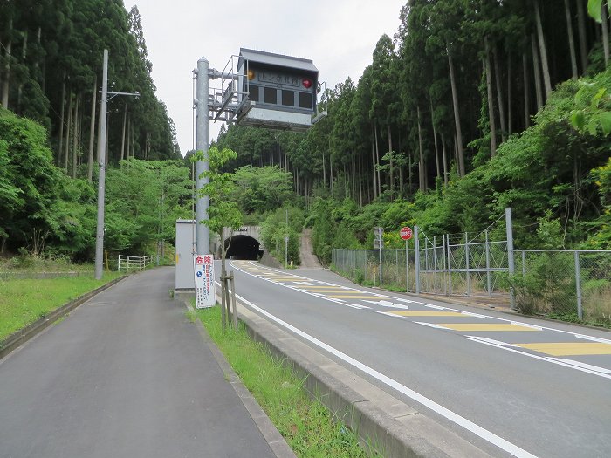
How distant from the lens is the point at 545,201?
19.4 metres

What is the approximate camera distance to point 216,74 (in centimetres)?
1225

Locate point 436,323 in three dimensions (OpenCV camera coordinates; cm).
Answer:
(314, 225, 1035)

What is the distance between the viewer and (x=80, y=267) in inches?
987

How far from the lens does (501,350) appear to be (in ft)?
24.1

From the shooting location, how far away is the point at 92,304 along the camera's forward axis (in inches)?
537

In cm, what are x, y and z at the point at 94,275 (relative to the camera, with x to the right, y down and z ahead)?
(-1046, 229, 2148)

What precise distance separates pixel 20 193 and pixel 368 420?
2298 centimetres

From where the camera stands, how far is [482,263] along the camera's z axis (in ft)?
51.9

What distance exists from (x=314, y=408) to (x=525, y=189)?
19.3 metres

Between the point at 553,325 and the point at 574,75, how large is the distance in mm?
15033

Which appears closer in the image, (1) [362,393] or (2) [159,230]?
(1) [362,393]

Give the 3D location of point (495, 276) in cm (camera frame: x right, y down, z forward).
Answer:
(670, 169, 1529)

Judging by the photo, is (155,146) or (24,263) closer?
(24,263)

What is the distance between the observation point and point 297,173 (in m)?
79.2

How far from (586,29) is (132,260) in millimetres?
33967

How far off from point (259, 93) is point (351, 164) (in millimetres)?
47813

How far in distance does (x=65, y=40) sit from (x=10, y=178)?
13.0 m

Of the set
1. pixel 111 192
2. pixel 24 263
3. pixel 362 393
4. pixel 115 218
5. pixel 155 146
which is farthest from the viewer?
pixel 155 146

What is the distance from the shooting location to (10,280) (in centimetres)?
1556

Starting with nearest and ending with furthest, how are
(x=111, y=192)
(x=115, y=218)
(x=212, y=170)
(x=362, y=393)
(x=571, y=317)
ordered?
1. (x=362, y=393)
2. (x=212, y=170)
3. (x=571, y=317)
4. (x=115, y=218)
5. (x=111, y=192)

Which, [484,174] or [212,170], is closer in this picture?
[212,170]

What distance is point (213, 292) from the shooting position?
11.5 m
